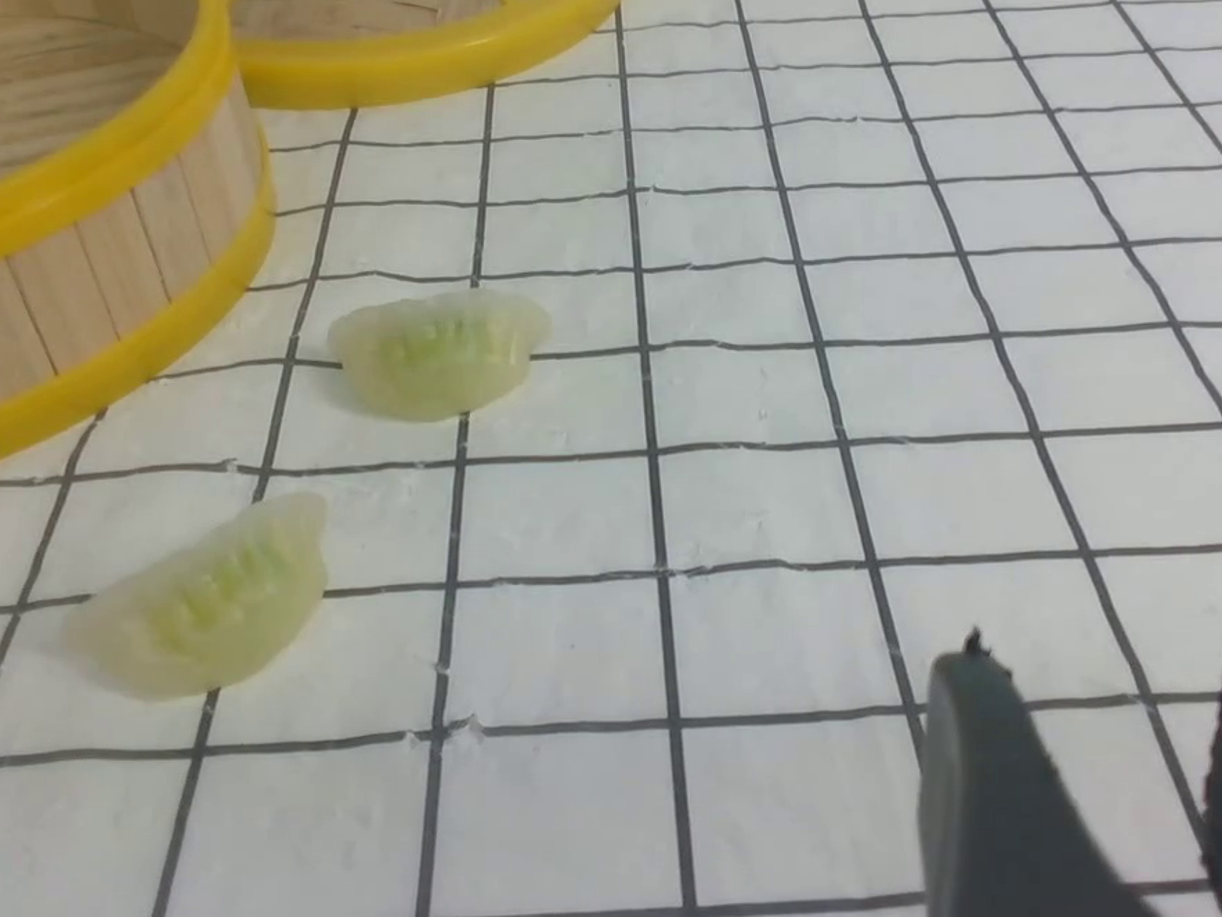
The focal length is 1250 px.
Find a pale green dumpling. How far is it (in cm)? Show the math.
Location: (434, 352)
Opposite edges: (345, 372), (545, 340)
Span in pixels = √((545 - 345)² + (372 - 340)²) = 203 px
True span ≈ 5.2 cm
Distance = focal length · true span / span in pixels = 1250 · 5.2 / 203 = 32.0 cm
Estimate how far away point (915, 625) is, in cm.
26.4
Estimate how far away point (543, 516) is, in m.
0.29
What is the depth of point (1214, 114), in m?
0.41
